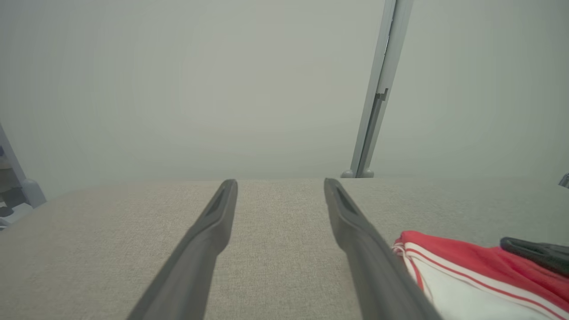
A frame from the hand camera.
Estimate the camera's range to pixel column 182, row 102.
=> Roughly 56cm from the viewpoint.
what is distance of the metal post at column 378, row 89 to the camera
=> Maybe 64cm.
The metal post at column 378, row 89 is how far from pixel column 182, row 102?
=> 55cm
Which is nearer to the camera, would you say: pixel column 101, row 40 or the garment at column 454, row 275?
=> The garment at column 454, row 275 is nearer.
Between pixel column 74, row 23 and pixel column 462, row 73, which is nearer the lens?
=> Looks like pixel column 74, row 23.
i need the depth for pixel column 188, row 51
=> Its depth is about 51cm.
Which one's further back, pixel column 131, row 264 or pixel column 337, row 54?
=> Probably pixel column 337, row 54.
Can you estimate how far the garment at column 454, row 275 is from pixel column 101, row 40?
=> approx 73cm
